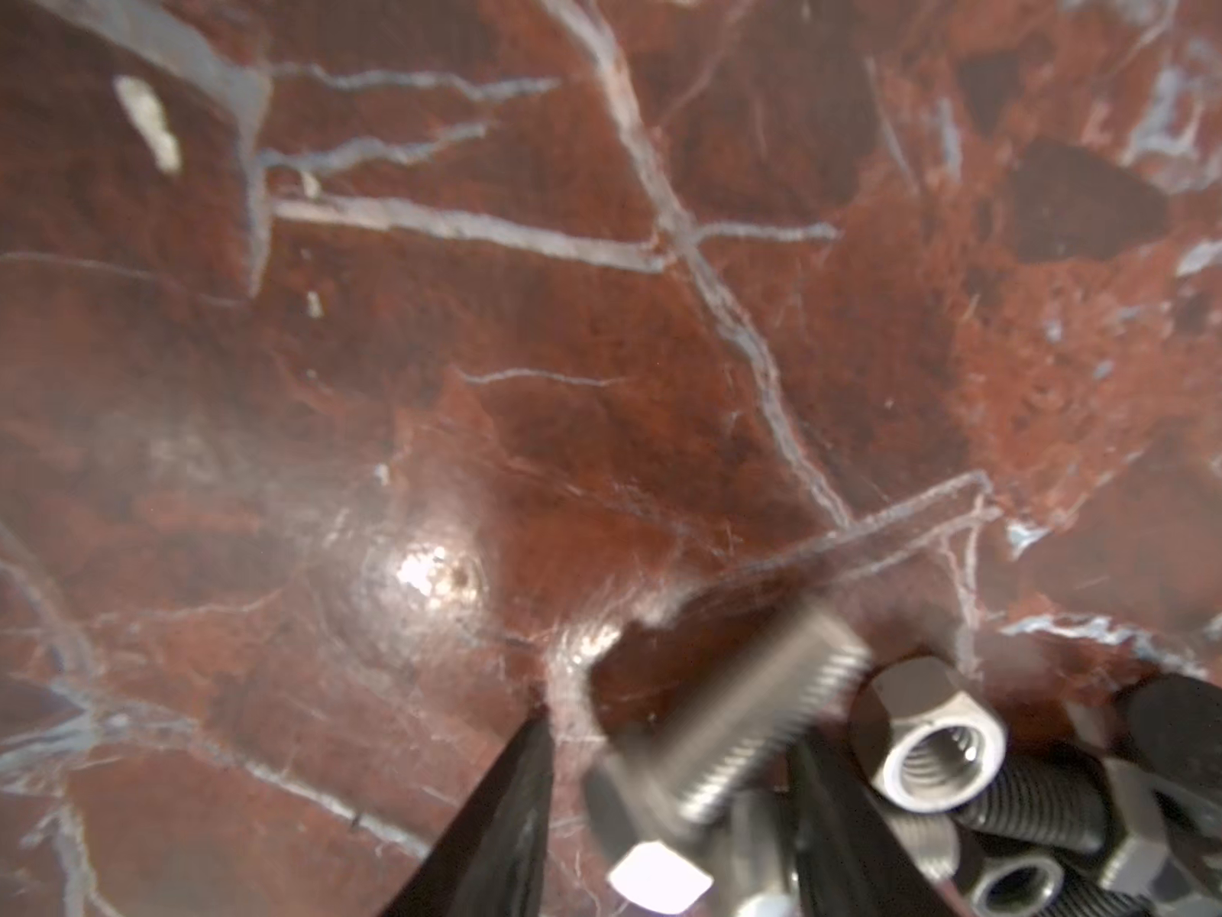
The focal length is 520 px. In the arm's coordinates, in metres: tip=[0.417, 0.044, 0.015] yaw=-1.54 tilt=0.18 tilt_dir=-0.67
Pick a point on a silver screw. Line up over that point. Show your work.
Silver screw: pixel (743, 730)
Where the gripper would land: (669, 754)
Error right in the picture ≈ 0.011 m
Error up in the picture ≈ 0.012 m
Picture right, in the arm's axes = (cos(yaw), sin(yaw)) = (cos(-1.54), sin(-1.54)) = (0.031, -1.000)
Picture up, in the arm's axes = (-sin(yaw), cos(yaw)) = (1.000, 0.031)
Move = error right × picture right + error up × picture up = 0.011 × (0.031, -1.000) + 0.012 × (1.000, 0.031) = (0.012, -0.011) m
New position = tip + move = (0.417, 0.044) + (0.012, -0.011) = (0.429, 0.033) m
Distance to move = √(0.012² + (-0.011)²) = 0.016 m
Lined up to begin with (within 0.02 m)? 0.016 < 0.02, so yes
